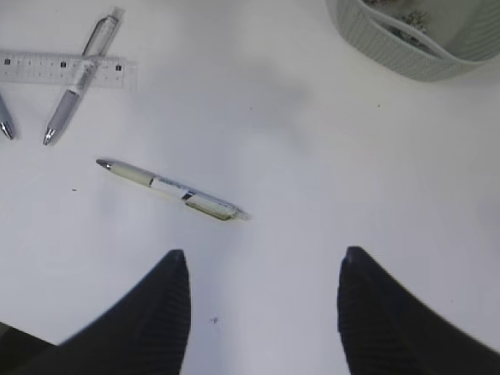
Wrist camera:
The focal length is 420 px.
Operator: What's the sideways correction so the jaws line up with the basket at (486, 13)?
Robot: 22.8cm right
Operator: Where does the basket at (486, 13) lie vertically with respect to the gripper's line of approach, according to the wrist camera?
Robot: 4.3cm up
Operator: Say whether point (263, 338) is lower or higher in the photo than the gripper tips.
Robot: lower
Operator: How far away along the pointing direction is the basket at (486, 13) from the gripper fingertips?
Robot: around 34.1cm
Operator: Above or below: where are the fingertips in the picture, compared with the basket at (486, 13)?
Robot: below
